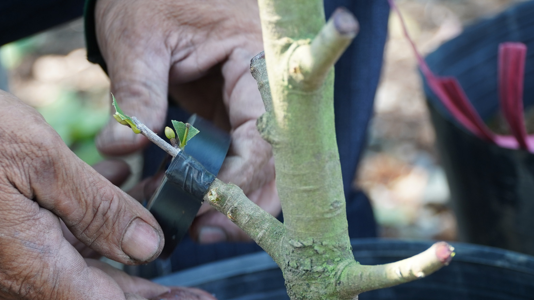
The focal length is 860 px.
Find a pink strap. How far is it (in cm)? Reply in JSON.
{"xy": [513, 89], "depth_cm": 56.7}
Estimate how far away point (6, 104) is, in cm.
37.7
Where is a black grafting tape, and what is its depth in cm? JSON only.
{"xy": [187, 182], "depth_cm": 38.4}
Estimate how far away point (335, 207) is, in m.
0.345
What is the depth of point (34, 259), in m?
0.383
